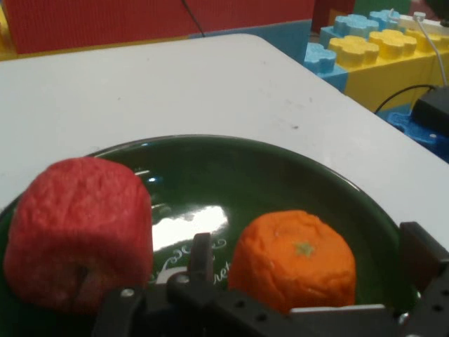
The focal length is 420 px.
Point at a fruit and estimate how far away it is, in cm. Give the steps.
Pixel: (294, 258)
Edge pixels: (232, 261), (355, 261)
Apparent span = 355 - 232 = 123 px
Physical span ≈ 5.8 cm
Depth = focal length × physical span / apparent span = 420 × 5.8 / 123 = 19.8 cm
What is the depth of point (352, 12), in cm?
203.7
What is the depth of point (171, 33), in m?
0.802
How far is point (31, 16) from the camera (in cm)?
68.1
